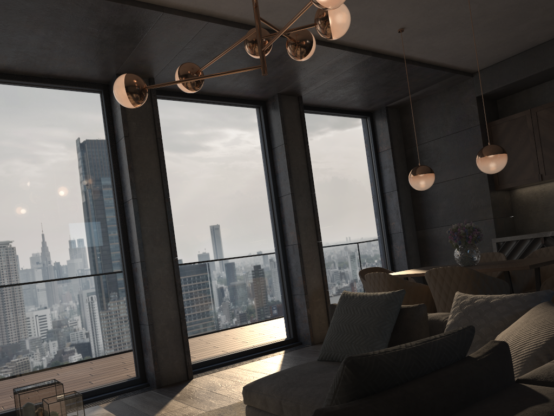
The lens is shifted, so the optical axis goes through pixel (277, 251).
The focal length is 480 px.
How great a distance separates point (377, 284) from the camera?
156 inches

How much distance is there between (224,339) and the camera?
5283 mm

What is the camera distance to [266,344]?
5.59 m

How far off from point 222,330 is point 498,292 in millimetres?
2940

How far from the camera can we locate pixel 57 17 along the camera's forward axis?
347cm

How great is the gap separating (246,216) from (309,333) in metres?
1.55

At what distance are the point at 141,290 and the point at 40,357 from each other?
1.03 meters

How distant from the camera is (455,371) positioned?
1314 millimetres

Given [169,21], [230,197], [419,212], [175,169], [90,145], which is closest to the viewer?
[169,21]

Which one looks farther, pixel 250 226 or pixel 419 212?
pixel 419 212

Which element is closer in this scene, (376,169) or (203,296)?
(203,296)

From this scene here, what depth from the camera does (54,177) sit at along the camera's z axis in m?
4.42

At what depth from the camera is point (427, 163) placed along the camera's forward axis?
264 inches

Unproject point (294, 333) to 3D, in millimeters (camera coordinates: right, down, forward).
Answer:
(207, 994, 5795)

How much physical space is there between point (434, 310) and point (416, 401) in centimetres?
292

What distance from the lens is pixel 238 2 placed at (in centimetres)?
369

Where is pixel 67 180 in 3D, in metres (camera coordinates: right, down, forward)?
(-1.97, -0.67, 4.48)

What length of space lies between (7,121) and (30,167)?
0.43 m

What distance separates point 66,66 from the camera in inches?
168

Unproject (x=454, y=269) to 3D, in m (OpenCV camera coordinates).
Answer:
(1.25, 0.12, 3.38)

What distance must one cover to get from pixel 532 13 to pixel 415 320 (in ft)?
12.0

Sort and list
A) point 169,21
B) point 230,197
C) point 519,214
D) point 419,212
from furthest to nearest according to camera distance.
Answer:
point 419,212
point 519,214
point 230,197
point 169,21

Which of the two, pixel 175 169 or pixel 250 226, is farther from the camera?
pixel 250 226
